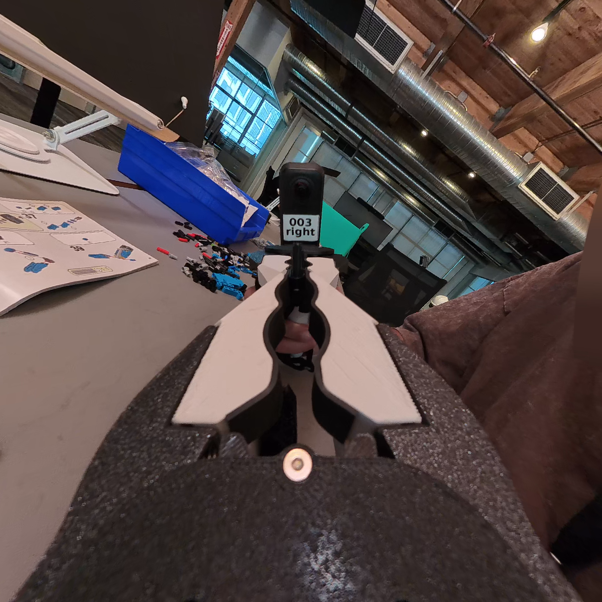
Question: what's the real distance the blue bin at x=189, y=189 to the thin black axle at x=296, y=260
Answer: 48.9 cm

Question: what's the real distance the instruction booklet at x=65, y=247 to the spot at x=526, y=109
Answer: 437.8 cm

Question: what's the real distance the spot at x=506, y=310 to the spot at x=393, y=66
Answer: 362.9 cm

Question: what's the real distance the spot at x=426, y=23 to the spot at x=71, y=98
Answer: 446.9 cm

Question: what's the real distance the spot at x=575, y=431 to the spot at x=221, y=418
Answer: 32.9 cm

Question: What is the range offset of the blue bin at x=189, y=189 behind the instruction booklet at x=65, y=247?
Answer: 27.3 cm

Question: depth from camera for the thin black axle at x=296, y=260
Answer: 13.3 cm

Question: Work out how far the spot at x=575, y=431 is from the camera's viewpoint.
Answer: 23.0 cm

